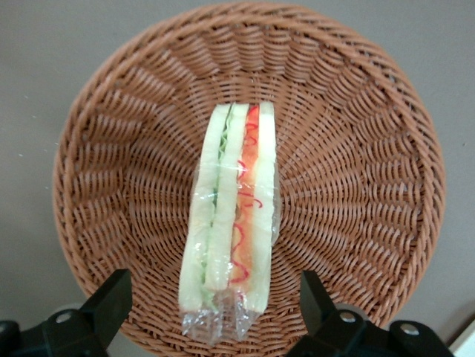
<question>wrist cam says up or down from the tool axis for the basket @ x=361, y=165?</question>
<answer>up</answer>
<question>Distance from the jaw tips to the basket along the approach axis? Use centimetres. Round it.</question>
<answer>10</answer>
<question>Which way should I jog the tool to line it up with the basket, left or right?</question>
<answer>right</answer>
